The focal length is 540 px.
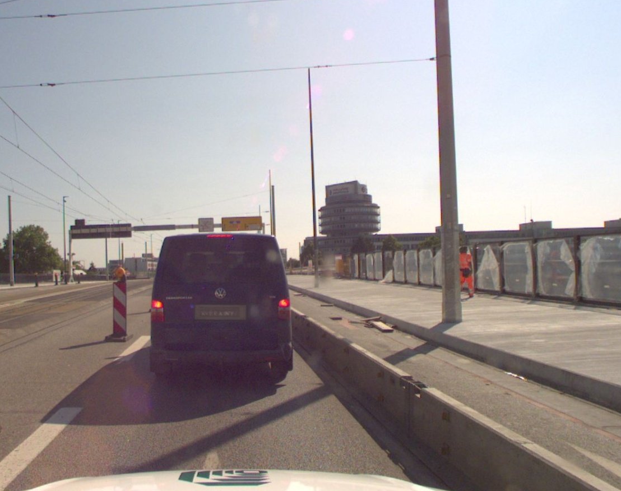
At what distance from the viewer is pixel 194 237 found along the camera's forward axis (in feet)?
22.4

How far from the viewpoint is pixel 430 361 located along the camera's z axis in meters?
8.94

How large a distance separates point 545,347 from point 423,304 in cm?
801

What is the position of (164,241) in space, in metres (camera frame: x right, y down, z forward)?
(-1.90, -0.06, 6.75)

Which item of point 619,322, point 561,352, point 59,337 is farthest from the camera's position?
point 619,322

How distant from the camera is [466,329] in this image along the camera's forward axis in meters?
11.4

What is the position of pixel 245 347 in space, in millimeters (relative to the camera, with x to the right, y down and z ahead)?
(-844, 1260, 6714)

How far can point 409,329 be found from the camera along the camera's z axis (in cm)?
1300

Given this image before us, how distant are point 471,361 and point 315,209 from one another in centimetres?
2176

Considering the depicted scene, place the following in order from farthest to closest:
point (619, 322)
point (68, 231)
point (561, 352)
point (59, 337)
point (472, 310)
point (68, 231) → point (472, 310) → point (619, 322) → point (59, 337) → point (561, 352)

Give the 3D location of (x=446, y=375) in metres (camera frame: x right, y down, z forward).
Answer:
(1.79, 1.76, 7.86)

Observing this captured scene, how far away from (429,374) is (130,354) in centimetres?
479

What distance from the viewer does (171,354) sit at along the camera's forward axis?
6474 mm

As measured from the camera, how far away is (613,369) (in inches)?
291

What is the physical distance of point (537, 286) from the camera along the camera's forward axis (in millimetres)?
17957

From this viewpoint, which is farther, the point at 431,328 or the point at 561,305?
the point at 561,305

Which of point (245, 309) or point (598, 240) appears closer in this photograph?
point (245, 309)

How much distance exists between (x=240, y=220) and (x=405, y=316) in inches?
2584

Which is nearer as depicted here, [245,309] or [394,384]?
[394,384]

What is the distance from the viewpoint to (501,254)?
20029 mm

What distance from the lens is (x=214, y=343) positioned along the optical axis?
6.57 m

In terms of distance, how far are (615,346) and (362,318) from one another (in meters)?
7.91

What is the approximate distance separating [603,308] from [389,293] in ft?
30.2
